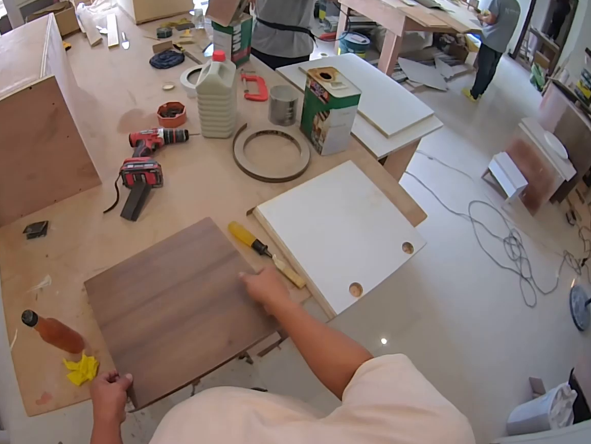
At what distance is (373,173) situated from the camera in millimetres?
966

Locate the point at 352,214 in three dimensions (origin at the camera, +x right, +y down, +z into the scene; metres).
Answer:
(0.154, -0.019, 0.834)

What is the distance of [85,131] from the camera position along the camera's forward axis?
35.50 inches

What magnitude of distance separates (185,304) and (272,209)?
0.336 m

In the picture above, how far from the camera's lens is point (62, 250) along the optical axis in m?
0.667

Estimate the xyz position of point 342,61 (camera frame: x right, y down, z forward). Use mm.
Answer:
(295, -847, 1538)

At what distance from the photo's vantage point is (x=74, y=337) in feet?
1.653

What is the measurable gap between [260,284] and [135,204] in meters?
0.426

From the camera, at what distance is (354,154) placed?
100.1 centimetres

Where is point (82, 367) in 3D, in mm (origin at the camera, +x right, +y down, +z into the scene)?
(-445, 331, 520)

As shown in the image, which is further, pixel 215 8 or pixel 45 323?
pixel 215 8

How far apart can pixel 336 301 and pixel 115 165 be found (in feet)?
2.478

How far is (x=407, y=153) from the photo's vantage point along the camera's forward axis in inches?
58.28

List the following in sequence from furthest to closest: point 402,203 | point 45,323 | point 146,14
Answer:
point 146,14
point 402,203
point 45,323

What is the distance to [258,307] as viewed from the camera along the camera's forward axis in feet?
2.036

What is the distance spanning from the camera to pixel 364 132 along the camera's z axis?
44.80 inches

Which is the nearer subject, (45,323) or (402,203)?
(45,323)

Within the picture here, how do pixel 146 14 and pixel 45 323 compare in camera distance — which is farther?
pixel 146 14

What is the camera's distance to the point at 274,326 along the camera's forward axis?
62.5 centimetres

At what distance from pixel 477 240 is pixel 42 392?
229.2cm

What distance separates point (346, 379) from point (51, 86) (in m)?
0.833

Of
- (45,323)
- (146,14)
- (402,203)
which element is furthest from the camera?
(146,14)

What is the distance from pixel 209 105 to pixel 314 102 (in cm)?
31.3
